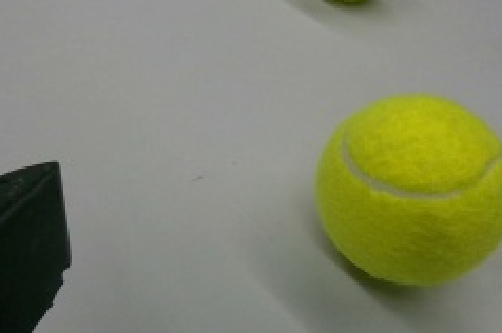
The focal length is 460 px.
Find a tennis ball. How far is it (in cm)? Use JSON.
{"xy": [416, 178], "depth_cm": 13.3}
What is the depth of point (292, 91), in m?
0.249
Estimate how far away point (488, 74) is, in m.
0.284
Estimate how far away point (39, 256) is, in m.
0.077
